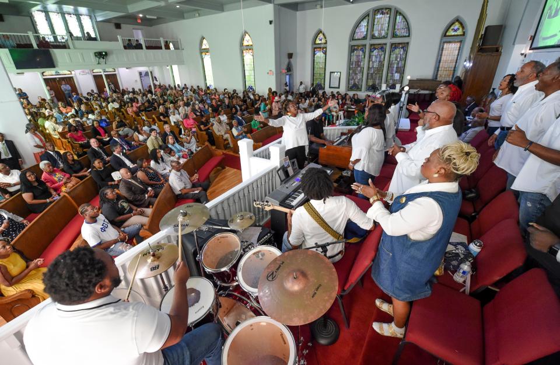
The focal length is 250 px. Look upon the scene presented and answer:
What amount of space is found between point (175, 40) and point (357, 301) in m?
20.0

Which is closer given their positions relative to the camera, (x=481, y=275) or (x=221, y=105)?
(x=481, y=275)

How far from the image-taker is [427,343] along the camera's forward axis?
1505 millimetres

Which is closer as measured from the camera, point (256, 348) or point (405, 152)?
point (256, 348)

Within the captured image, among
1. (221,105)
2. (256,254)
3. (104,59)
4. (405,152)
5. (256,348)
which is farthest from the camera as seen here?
(104,59)

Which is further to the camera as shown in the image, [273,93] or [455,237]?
[273,93]

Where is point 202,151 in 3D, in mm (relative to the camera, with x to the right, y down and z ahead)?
(-1765, -701, 5559)

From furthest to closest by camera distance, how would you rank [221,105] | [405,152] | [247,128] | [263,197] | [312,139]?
[221,105], [247,128], [312,139], [263,197], [405,152]

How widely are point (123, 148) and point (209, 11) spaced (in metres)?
12.2

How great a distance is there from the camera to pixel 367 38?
40.9 feet

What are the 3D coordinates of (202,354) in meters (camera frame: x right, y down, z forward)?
(-0.51, 1.14, 1.63)

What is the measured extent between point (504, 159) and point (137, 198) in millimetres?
4992

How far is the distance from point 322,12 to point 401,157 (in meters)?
13.8

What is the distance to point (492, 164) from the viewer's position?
3146 millimetres

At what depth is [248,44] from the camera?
1405cm

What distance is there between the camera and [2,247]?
2.46m

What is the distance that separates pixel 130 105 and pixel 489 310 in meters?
13.0

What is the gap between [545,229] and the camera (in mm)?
1472

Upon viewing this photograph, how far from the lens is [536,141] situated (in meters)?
2.22

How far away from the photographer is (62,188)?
14.9 feet

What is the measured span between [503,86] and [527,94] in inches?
53.5

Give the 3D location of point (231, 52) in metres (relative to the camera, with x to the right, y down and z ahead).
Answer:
(-2.87, -7.77, 14.65)

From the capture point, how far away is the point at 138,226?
3686 millimetres
